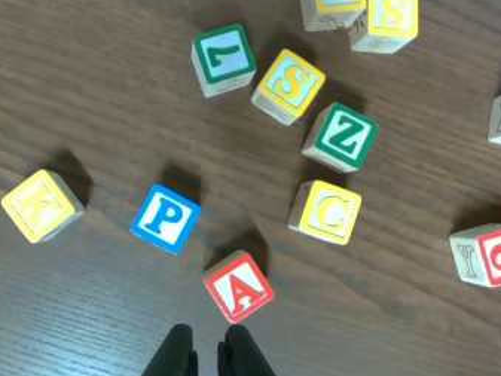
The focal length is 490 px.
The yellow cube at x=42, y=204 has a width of 3.5 cm.
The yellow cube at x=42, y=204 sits 26.5 cm from the camera.
